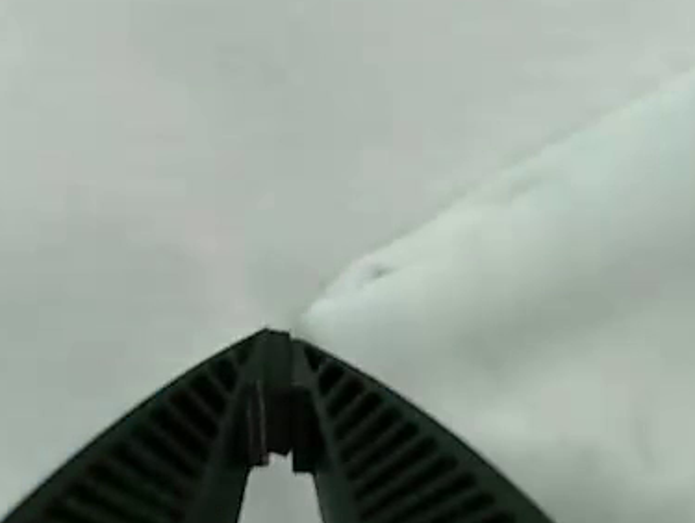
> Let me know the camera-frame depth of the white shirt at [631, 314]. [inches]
6.1 in.
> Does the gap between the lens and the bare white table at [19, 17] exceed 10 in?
No.
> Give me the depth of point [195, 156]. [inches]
6.0 in.
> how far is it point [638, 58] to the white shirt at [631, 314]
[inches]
1.8 in.
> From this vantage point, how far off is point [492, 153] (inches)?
5.9 in.
